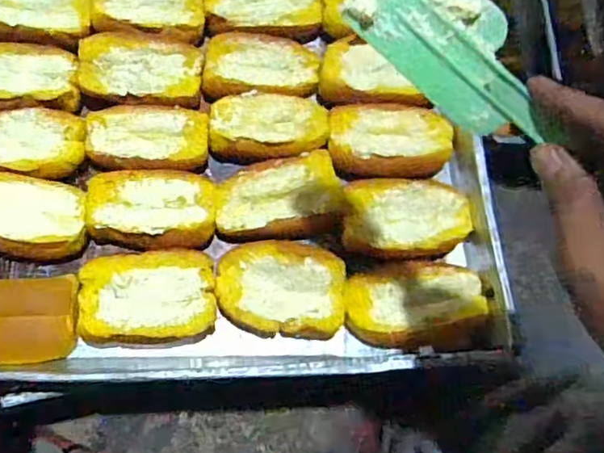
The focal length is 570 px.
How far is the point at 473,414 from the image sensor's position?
0.490m

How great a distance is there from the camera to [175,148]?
1.720 ft

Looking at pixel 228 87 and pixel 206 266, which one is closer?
pixel 206 266

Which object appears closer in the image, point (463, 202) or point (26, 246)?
point (26, 246)

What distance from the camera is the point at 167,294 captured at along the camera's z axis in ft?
1.599

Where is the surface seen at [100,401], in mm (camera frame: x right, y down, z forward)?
(-235, 204, 649)

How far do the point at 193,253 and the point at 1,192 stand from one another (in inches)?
7.59

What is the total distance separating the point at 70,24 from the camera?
543 mm

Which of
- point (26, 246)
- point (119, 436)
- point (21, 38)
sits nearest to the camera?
point (26, 246)

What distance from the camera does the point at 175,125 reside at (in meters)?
0.528

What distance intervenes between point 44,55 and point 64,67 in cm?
2.4

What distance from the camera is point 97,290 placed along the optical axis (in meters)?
0.477

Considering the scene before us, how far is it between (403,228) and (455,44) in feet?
0.900

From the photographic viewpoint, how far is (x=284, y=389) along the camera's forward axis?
715 mm

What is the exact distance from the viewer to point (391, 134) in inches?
21.65

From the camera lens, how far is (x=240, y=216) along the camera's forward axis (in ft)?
1.702

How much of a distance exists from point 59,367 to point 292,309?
0.704 feet

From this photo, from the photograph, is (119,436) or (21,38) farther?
(119,436)

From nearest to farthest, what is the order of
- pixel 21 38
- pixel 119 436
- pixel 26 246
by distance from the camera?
pixel 26 246 < pixel 21 38 < pixel 119 436

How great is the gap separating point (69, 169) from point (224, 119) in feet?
0.524

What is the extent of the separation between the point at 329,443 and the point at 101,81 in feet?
1.608

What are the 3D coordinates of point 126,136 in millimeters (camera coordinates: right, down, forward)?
(-167, -86, 520)

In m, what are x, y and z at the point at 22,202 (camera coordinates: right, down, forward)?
(-0.264, -0.022, 0.503)
